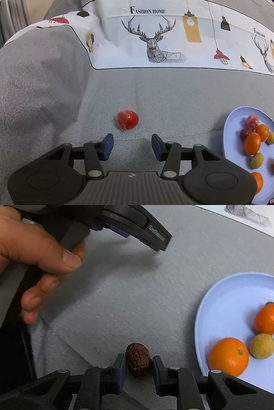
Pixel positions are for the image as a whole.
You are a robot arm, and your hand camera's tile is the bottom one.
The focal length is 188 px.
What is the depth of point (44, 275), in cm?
13.0
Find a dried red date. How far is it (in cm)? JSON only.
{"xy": [138, 360], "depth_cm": 13.3}
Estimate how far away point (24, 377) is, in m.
0.160
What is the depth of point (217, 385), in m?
0.075
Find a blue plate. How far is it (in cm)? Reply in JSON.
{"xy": [221, 298], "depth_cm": 19.8}
